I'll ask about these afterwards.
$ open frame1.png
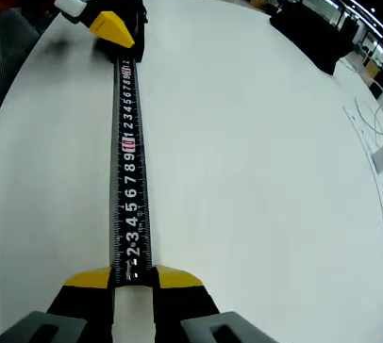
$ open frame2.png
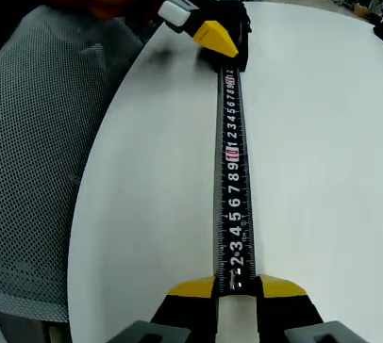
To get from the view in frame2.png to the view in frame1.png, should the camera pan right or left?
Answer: right
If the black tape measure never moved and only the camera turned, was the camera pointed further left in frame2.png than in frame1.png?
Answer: yes
